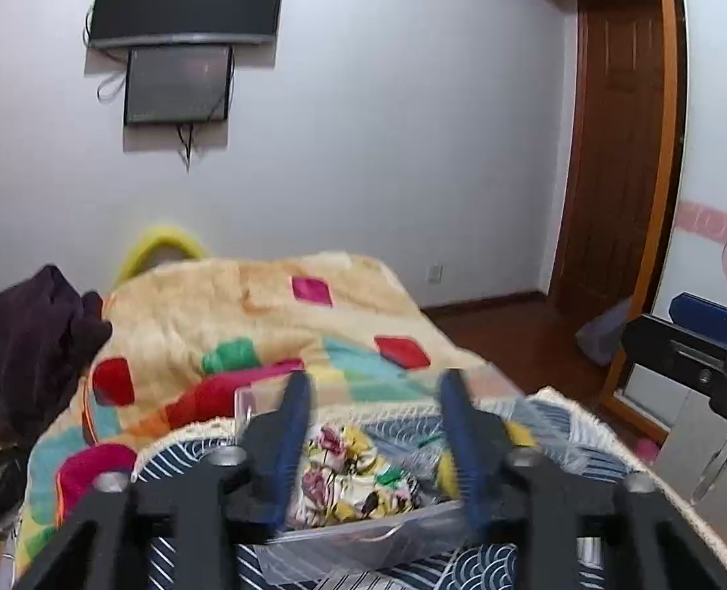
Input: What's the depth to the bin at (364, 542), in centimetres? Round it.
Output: about 22 cm
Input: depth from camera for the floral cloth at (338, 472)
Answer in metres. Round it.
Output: about 0.25 m
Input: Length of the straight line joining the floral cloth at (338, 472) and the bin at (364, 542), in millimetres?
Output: about 52 mm
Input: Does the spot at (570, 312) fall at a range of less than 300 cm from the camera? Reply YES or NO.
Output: YES
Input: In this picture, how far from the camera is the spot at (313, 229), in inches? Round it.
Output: about 66 in
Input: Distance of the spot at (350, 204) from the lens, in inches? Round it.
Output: about 67 in
